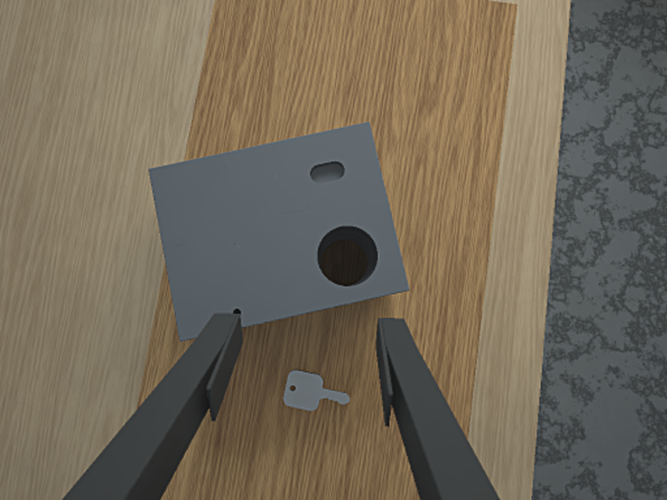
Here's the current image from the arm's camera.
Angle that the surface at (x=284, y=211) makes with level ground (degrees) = 0
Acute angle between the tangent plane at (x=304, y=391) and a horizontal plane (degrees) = 0
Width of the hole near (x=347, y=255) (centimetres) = 3.3
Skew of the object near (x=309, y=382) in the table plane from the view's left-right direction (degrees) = 12
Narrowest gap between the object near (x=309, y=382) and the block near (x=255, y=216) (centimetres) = 3.8
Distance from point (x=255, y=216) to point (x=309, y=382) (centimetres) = 12.1
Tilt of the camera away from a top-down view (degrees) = 5
